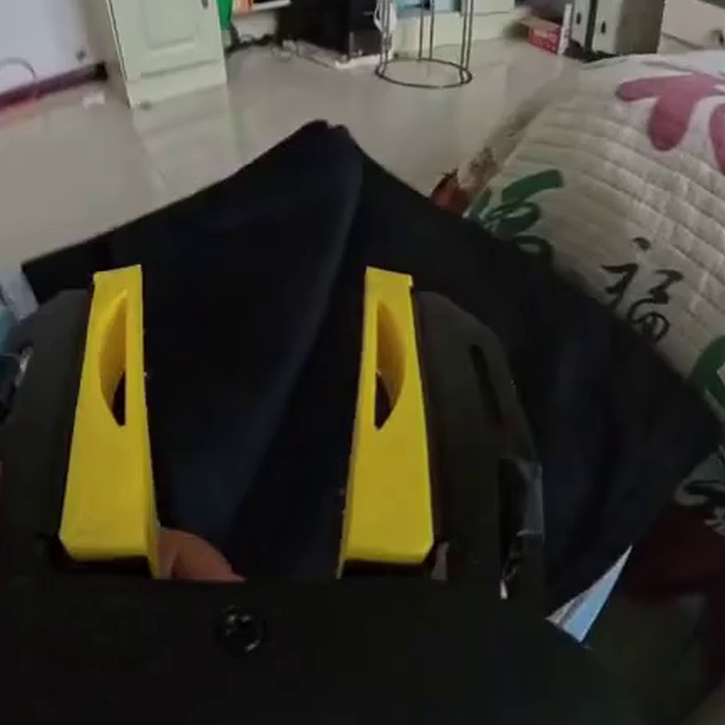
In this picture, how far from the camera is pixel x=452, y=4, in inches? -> 125.3 in.
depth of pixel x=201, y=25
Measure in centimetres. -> It's about 213.4 cm away.
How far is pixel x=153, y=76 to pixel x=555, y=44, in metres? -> They're about 3.506 m apart.
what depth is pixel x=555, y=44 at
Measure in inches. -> That's 137.3 in.
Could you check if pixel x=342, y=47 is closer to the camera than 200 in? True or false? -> true
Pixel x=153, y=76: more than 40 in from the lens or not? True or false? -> true
